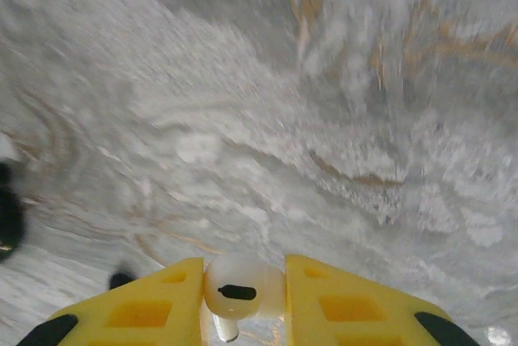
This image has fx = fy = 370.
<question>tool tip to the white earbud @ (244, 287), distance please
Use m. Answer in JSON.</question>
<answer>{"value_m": 0.014}</answer>
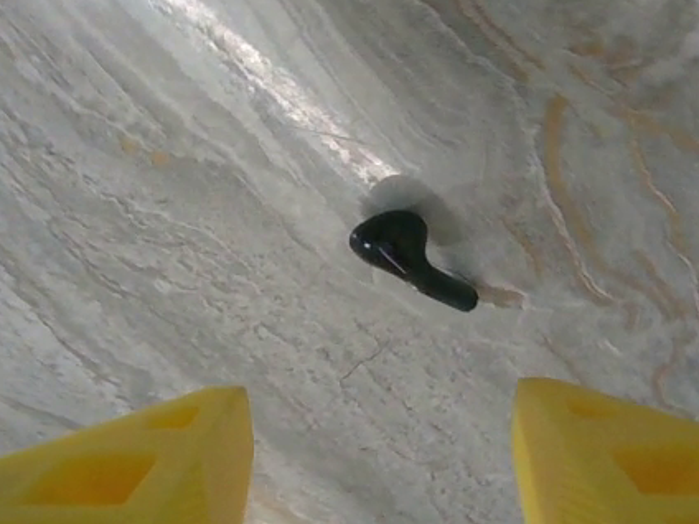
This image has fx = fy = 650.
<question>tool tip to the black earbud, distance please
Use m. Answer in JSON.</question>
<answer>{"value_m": 0.047}</answer>
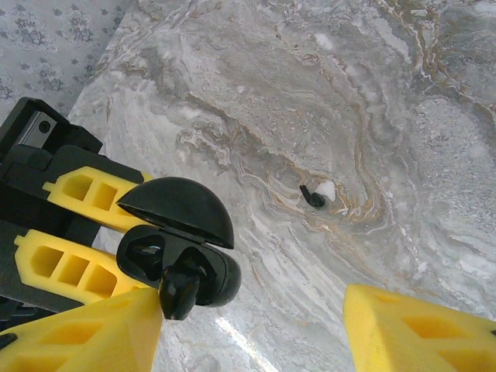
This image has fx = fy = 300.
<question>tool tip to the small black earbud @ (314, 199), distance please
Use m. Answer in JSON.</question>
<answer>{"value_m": 0.210}</answer>
